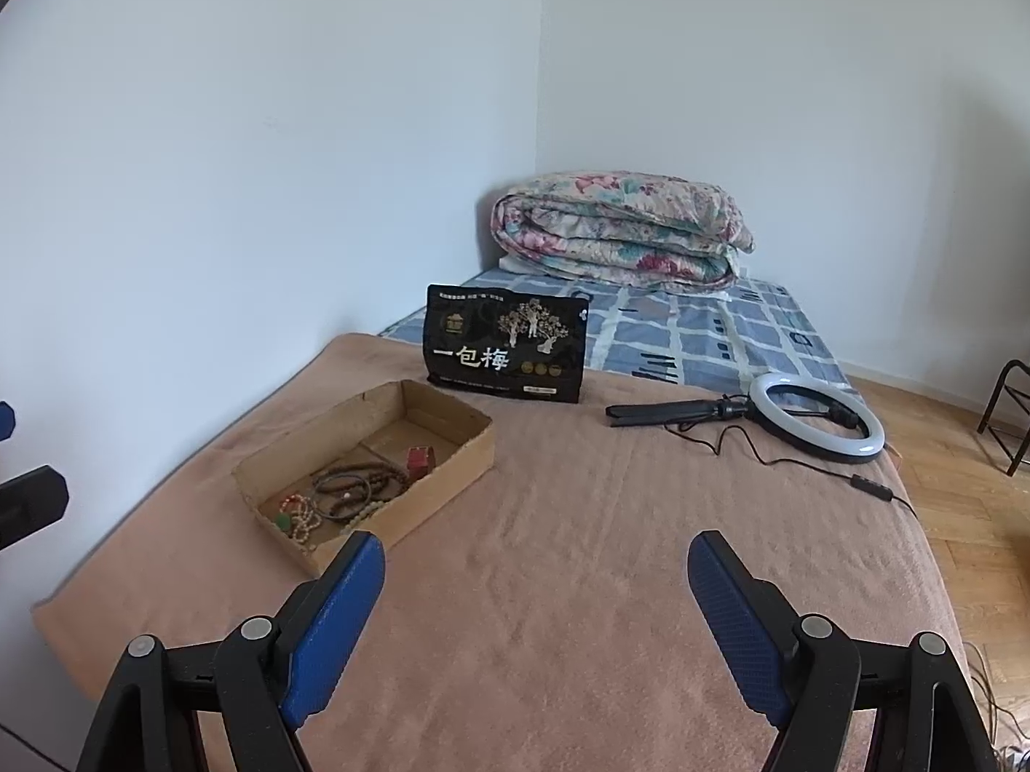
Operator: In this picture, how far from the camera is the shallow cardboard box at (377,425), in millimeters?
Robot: 554 mm
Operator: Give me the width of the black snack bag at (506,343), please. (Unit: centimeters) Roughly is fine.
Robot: 15 cm
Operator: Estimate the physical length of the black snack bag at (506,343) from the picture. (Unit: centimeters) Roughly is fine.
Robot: 23 cm
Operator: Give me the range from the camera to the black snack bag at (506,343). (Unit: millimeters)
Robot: 626 mm
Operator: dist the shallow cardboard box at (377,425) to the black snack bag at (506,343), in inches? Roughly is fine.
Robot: 8 in
